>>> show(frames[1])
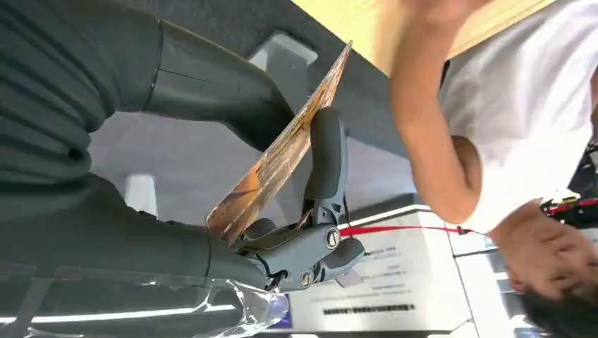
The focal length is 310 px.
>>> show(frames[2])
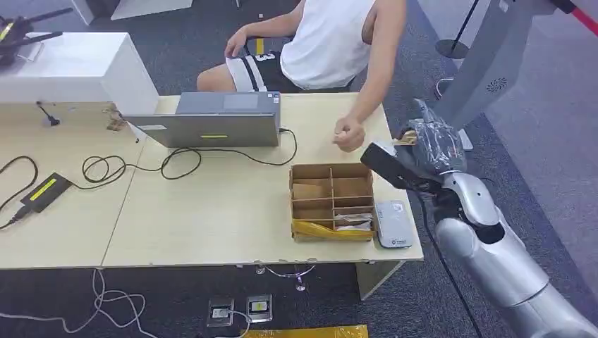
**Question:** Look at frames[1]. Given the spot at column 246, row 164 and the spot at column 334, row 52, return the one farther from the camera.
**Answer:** spot at column 246, row 164

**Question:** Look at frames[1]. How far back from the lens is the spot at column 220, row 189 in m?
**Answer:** 3.02

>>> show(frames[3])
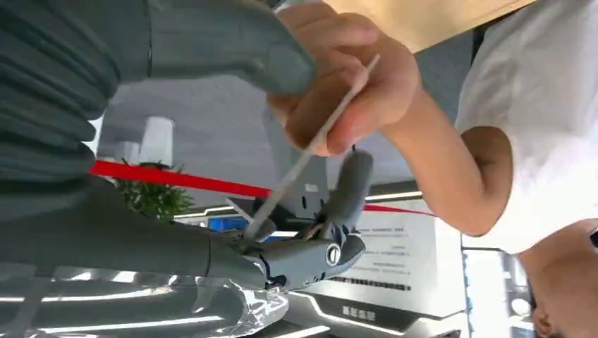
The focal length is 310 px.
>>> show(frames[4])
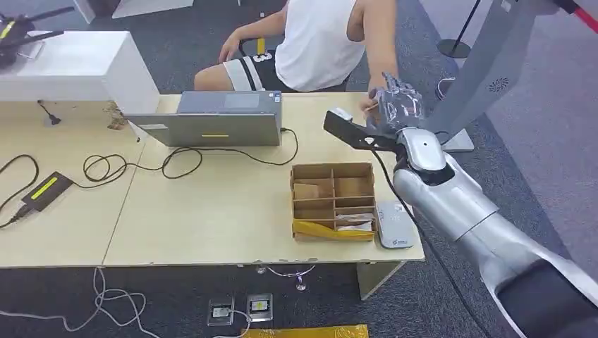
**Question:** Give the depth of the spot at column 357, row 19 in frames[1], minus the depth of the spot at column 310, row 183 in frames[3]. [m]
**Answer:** -0.82

